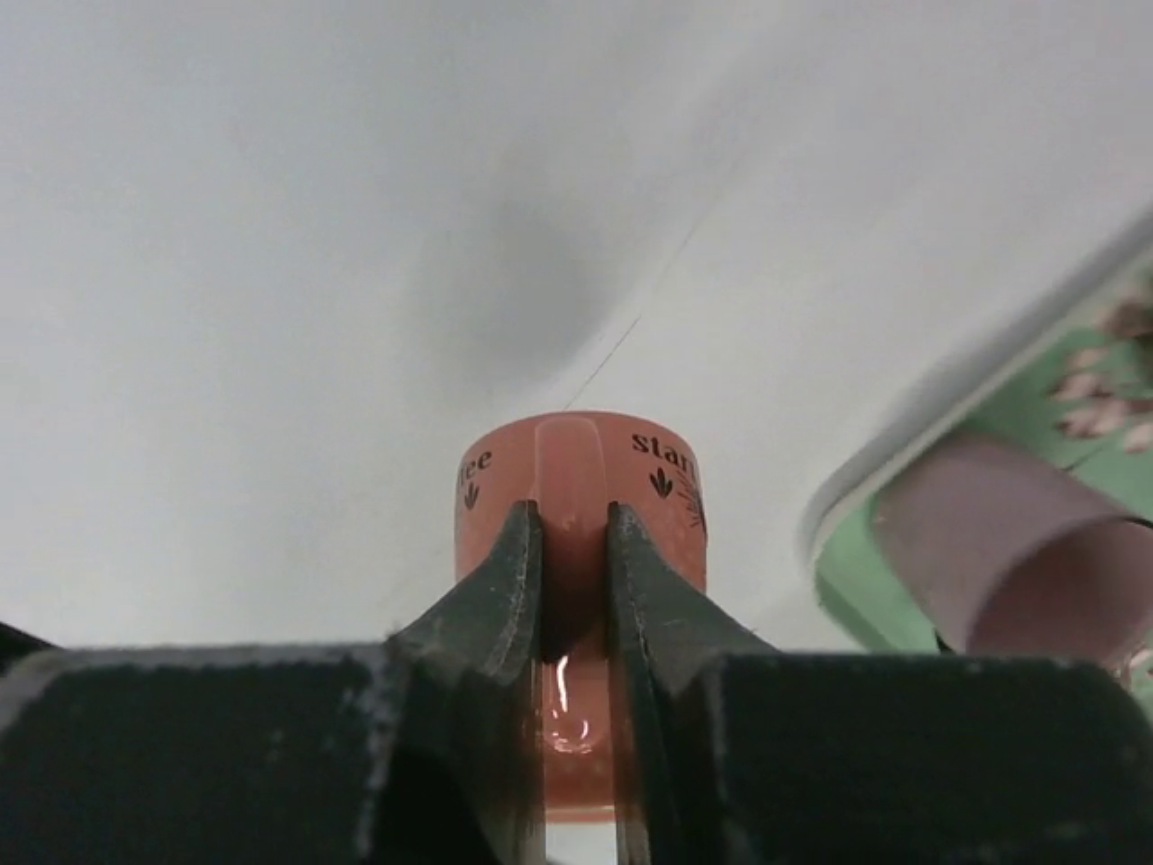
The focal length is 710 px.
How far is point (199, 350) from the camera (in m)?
0.263
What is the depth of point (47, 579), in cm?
29.7
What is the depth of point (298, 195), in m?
0.245
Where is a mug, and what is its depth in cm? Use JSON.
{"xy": [566, 460], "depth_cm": 13.8}
